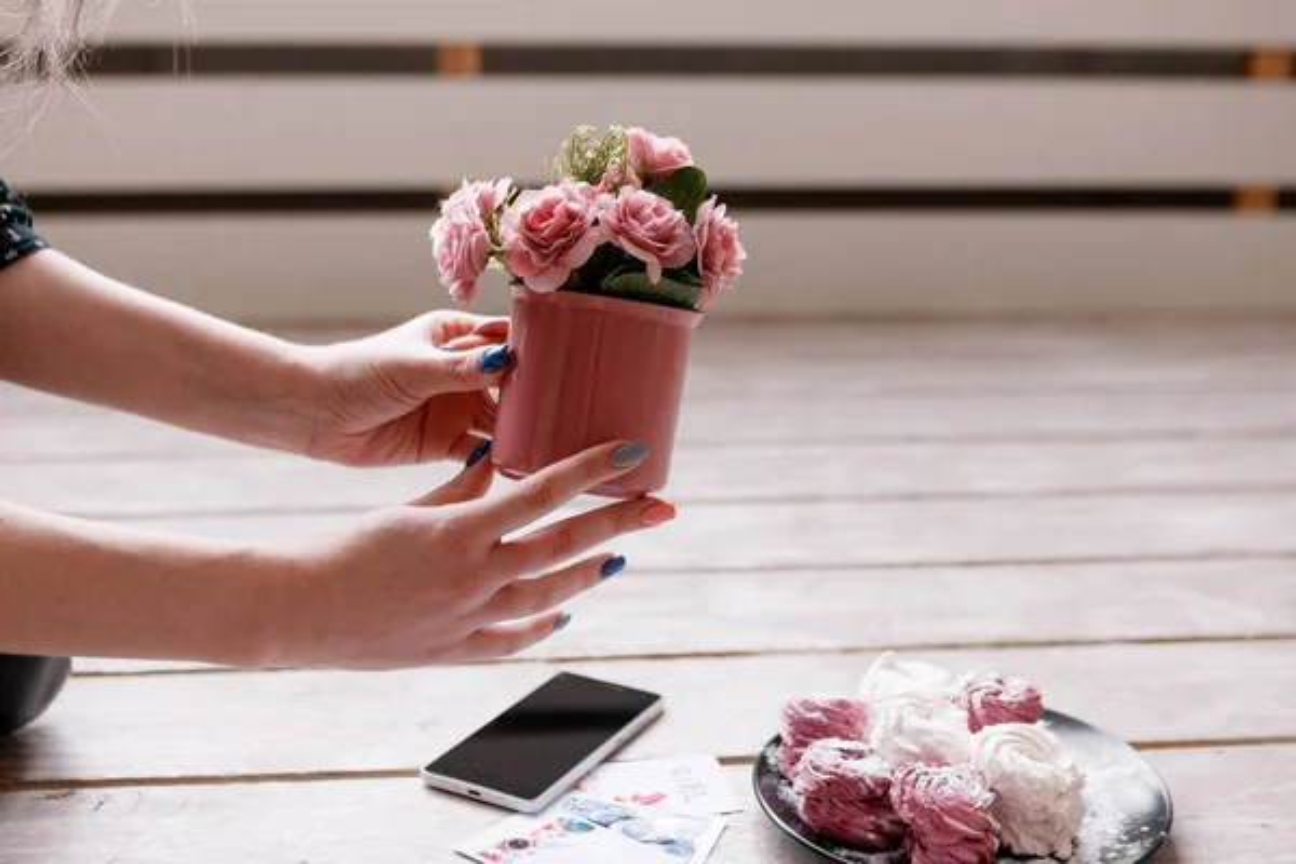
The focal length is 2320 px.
### Is point (1294, 666) located more distant from the camera compared to the bouquet of roses? Reply YES or NO.
YES

### So how far is the pink flower pot at (592, 383) from point (534, 327), in mm?
about 37 mm

### If I'm looking through this camera, how far away is the smartphone, in mm?
about 1108 mm

### What is the depth value of the white phone body, in mm?
about 1064 mm

### Distance between the bouquet of roses at (597, 225) and the smartphone at (545, 741) please
[mm]
about 268 mm

